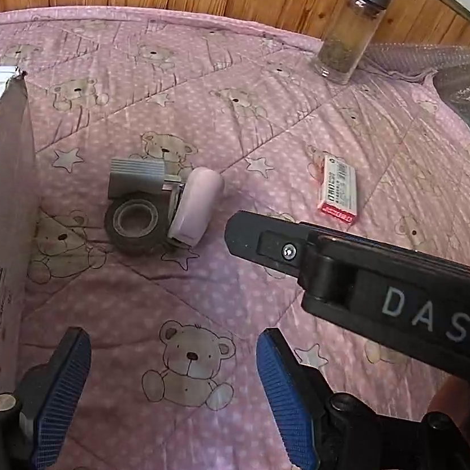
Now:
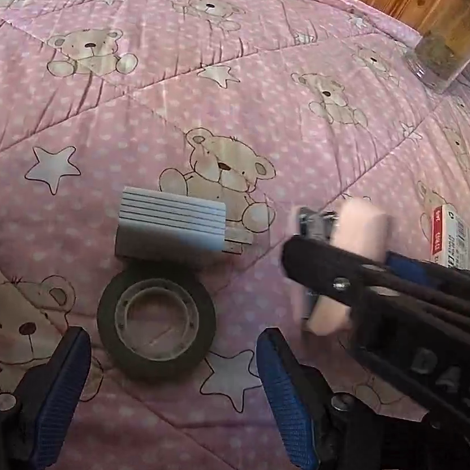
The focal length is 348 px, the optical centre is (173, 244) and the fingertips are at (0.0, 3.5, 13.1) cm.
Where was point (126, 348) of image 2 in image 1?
[119, 235]
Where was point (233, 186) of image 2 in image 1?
[171, 159]
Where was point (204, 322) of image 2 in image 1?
[159, 217]
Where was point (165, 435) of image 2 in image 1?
[143, 284]
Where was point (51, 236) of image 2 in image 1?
[71, 192]
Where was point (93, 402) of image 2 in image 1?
[102, 268]
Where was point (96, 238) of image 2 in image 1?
[96, 191]
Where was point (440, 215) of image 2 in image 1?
[323, 162]
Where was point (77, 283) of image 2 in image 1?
[88, 212]
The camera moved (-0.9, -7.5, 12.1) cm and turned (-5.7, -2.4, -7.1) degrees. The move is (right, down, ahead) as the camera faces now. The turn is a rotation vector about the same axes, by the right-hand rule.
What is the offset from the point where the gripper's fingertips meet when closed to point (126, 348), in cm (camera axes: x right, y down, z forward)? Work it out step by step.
In image 1: (119, 235)
Lens distortion: small
With the camera's turn undone = (119, 235) rotated by (5.7, 2.4, 7.1) degrees = (137, 195)
Shift in y = 195 − 348 = -153 px
Pixels from centre = 195 − 244 = -49 px
Depth = (focal length × move down − pixels from centre × move ahead) ÷ shift = (348 × (-7.5) − (-49) × 12.1) ÷ (-153) = (-2610 − (-592.9)) ÷ (-153) = -2017.1 ÷ (-153) = 13.2 cm
Right of the camera ≈ -1.8 cm
Down from the camera ≈ 4.1 cm
From the fingertips = (right, down, depth) − fingertips = (-1.8, 4.1, 13.2) − (0.0, 3.5, 13.1) = (-1.8, 0.6, 0.1) cm
Is that point where the fingertips would close? yes
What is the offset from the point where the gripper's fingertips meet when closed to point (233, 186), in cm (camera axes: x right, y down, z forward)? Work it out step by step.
In image 1: (171, 159)
Lens distortion: small
With the camera's turn undone = (171, 159) rotated by (5.7, 2.4, 7.1) degrees = (199, 123)
Shift in y = 123 − 186 = -63 px
Pixels from centre = 123 − 244 = -121 px
Depth = (focal length × move down − pixels from centre × move ahead) ÷ shift = (348 × (-7.5) − (-121) × 12.1) ÷ (-63) = (-2610 − (-1464.1)) ÷ (-63) = -1145.9 ÷ (-63) = 18.2 cm
Right of the camera ≈ 3.3 cm
Down from the camera ≈ -3.1 cm
From the fingertips = (right, down, depth) − fingertips = (3.3, -3.1, 18.2) − (0.0, 3.5, 13.1) = (3.3, -6.6, 5.1) cm
Is that point where the fingertips would close? no
